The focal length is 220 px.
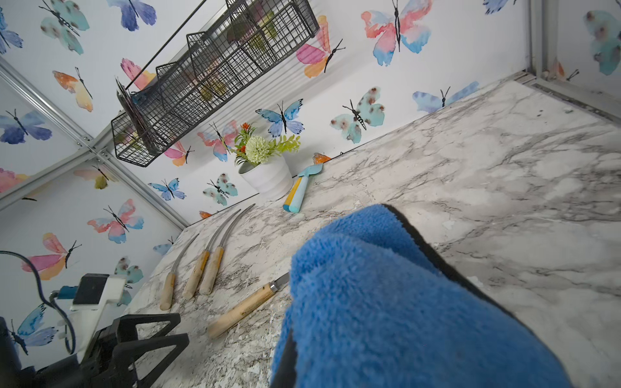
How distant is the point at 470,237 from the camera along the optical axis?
0.267 m

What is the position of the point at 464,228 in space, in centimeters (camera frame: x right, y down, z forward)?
(19.6, 4.3, 27.9)

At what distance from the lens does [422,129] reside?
0.483 m

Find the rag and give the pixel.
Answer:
[386, 302]

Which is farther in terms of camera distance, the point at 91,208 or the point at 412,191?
the point at 91,208

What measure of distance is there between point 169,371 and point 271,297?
0.217 meters

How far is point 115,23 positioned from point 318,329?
787 mm

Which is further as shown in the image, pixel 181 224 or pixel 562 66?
pixel 181 224

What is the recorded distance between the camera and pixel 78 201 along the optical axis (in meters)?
0.678

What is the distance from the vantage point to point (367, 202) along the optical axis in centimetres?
41.1

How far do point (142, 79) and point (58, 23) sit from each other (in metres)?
0.198

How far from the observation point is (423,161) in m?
0.406

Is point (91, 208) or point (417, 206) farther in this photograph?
point (91, 208)

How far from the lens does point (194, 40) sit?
48.3 centimetres

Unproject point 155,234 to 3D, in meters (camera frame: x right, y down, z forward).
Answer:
(-0.599, 0.150, 0.829)

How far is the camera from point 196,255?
2.121 feet

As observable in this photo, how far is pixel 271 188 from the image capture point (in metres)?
0.587

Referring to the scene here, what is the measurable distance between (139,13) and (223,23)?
0.223 meters
